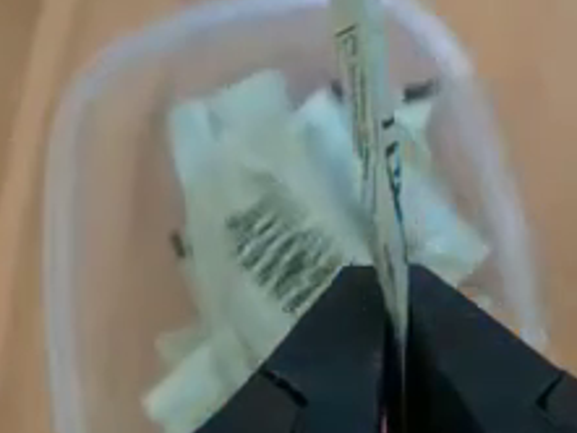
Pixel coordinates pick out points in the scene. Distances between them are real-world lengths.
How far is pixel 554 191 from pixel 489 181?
1.5 centimetres

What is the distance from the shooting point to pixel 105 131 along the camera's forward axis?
23.2 cm

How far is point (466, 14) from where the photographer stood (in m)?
0.201

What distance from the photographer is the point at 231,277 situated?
0.606 feet

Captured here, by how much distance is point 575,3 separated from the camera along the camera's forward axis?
0.634ft

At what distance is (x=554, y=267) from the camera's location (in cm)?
19.3

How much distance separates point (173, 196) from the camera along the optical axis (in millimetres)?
224

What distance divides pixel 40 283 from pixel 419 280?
0.529 ft

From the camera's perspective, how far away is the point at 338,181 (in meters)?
0.179

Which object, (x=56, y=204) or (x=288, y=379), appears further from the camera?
(x=56, y=204)

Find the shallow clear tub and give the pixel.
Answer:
[283, 228]

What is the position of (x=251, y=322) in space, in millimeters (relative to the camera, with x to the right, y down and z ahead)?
(-8, 22, 181)

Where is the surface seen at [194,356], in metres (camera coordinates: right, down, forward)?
(-0.021, 0.031, 0.193)

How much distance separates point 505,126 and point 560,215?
24mm

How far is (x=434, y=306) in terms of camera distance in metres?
0.091

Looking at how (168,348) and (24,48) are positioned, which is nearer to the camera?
(168,348)

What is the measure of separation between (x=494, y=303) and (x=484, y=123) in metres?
0.042
